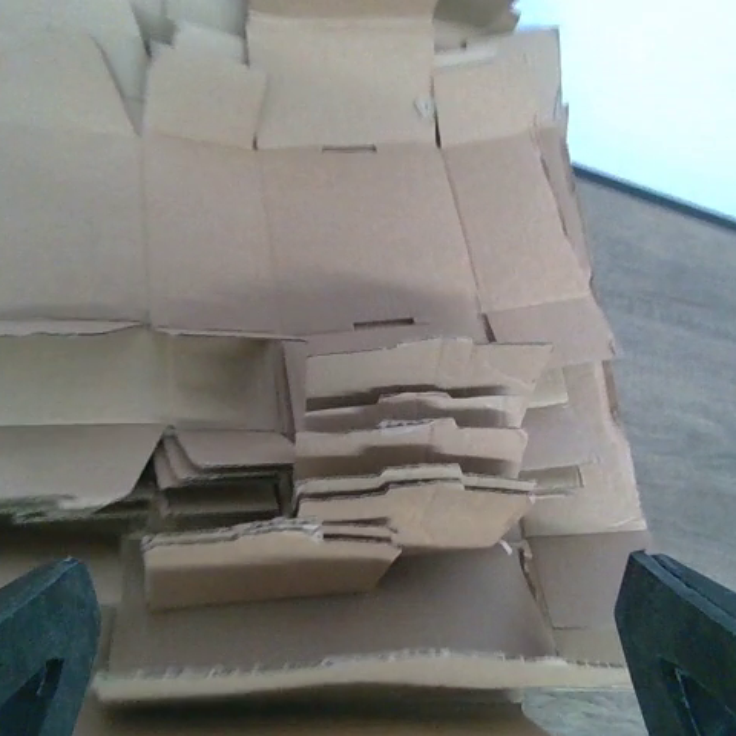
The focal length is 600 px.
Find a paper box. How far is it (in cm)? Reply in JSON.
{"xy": [272, 560], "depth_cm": 20.7}
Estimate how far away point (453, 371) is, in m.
0.23
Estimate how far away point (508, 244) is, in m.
0.32
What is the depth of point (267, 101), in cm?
31.9
